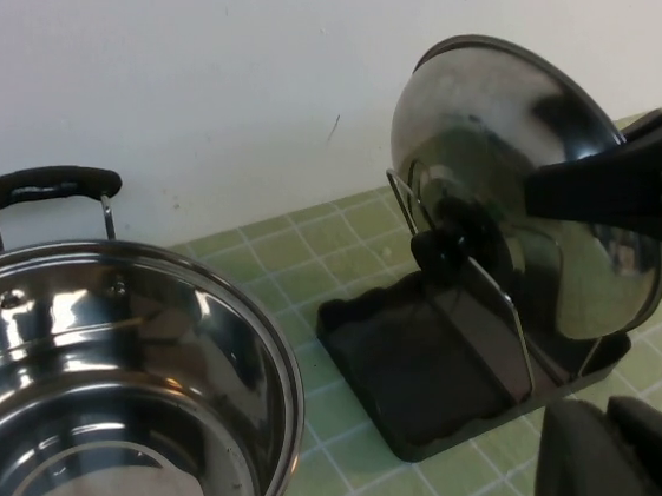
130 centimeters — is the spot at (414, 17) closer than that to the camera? yes
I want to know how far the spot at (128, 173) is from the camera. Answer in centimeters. About 54.0 centimeters.
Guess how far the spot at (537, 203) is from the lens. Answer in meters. It's about 0.380 meters away.
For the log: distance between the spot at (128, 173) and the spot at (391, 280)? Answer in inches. Roughly 9.9 inches.
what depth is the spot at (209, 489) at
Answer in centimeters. The camera is 46.5 centimeters from the spot at (209, 489).
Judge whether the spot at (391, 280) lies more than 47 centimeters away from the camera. yes
